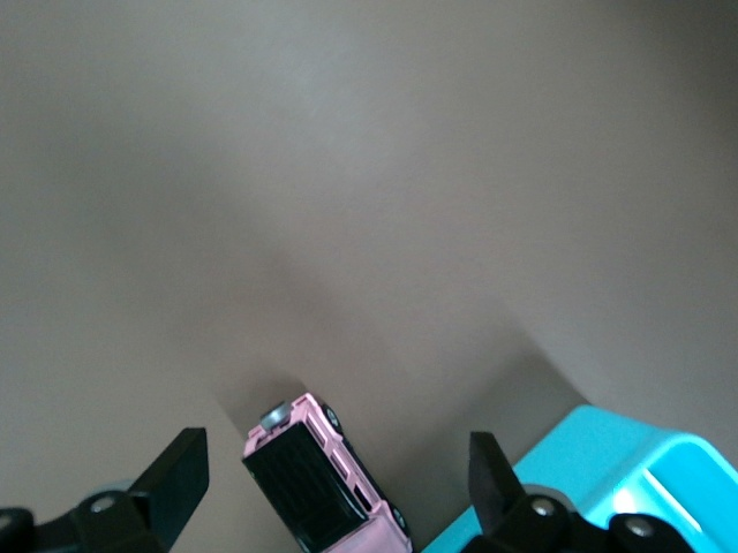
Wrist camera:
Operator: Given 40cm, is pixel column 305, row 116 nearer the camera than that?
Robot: Yes.
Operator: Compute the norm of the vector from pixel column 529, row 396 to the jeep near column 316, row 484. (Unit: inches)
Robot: 6
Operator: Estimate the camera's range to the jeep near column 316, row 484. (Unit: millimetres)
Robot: 263
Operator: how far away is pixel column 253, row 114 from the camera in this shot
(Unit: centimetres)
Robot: 31
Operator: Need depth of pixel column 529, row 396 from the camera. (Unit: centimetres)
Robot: 30
